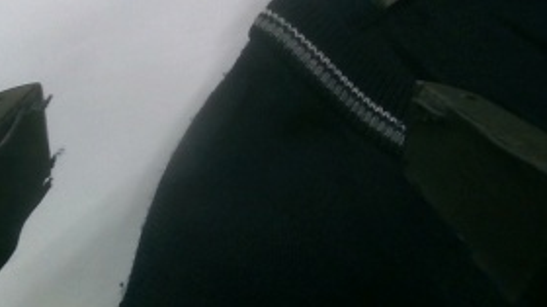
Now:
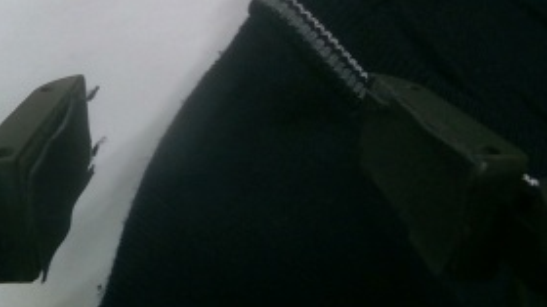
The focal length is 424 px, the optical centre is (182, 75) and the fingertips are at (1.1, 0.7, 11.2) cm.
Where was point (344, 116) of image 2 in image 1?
[338, 128]
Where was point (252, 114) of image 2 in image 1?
[254, 128]
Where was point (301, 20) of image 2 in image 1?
[296, 43]
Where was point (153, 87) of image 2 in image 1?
[163, 106]
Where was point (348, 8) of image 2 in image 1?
[339, 30]
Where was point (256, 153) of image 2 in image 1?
[258, 163]
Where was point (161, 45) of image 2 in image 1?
[170, 69]
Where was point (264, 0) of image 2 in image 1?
[262, 26]
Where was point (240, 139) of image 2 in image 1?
[243, 151]
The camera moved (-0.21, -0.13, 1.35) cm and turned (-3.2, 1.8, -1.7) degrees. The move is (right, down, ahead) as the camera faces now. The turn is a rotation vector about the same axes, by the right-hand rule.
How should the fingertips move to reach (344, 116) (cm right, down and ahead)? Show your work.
Same point in image 1: (338, 128)
Lens distortion: small
With the camera's turn undone = (338, 128) rotated by (3.2, -1.8, 1.7) degrees = (321, 108)
Parallax in x = 321 - 344 = -23 px
Pixels from centre = 321 - 182 = 139 px
Depth = (focal length × move right - pixels from centre × move ahead) / parallax = (424 × (-0.21) - 139 × 1.35) / (-23) = (-89.04 - 187.65) / (-23) = -276.69 / (-23) = 12.0 cm
Right of the camera = (x - centre x) × depth / focal length = (344 - 182) × 12.0 / 424 = 4.6 cm
Down from the camera = (y - centre y) × depth / focal length = (116 - 75) × 12.0 / 424 = 1.2 cm
Offset = (right, down, depth) - fingertips = (4.6, 1.2, 12.0) - (1.1, 0.7, 11.2) = (3.5, 0.5, 0.8) cm
Is that point where the fingertips would close? maybe
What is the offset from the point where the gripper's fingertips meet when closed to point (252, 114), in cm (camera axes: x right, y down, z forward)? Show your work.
Same point in image 1: (254, 128)
Lens distortion: small, but the shift is too small to rely on once the turn is undone
Depth by eye ≈ 10.9 cm
Right of the camera = (x - centre x) × depth / focal length = (252 - 182) × 10.9 / 424 = 1.8 cm
Down from the camera = (y - centre y) × depth / focal length = (114 - 75) × 10.9 / 424 = 1.0 cm
Offset = (right, down, depth) - fingertips = (1.8, 1.0, 10.9) - (1.1, 0.7, 11.2) = (0.7, 0.3, -0.3) cm
Is that point where the fingertips would close? yes
